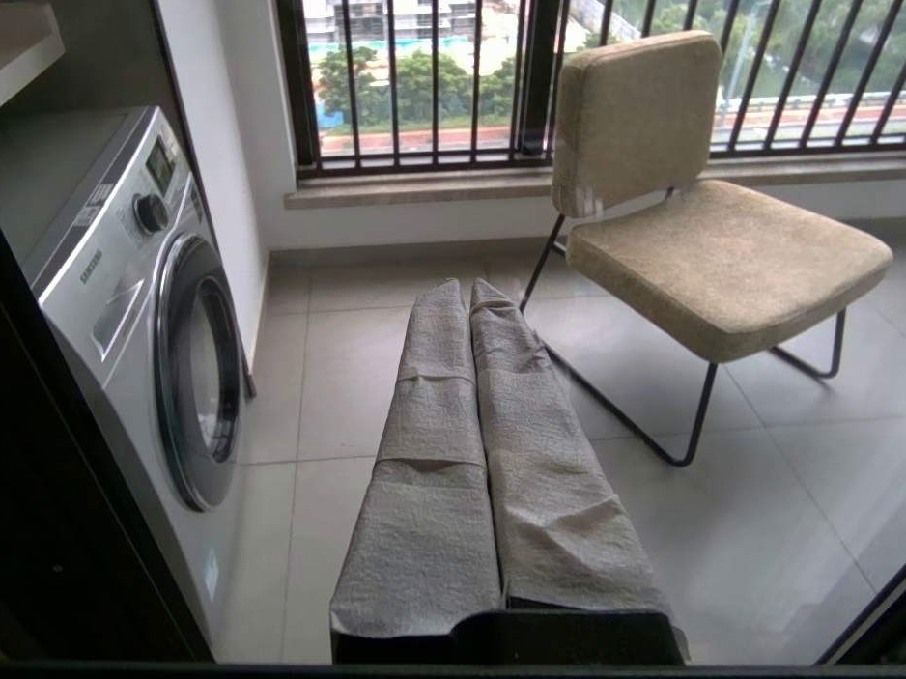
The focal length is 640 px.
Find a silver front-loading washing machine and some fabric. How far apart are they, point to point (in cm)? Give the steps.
Silver front-loading washing machine: pixel (83, 175), depth ~ 87.1 cm
Fabric: pixel (735, 267), depth ~ 142.4 cm
Gap across the image ~ 118.4 cm
Depth gap = 142.4 - 87.1 = 55.3 cm
Total distance = sqrt(gap across the image**2 + depth gap**2) = sqrt(118.4**2 + 55.3**2) = 130.7 cm
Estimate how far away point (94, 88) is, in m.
1.120
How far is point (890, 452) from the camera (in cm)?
150.0
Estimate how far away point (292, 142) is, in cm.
190.4
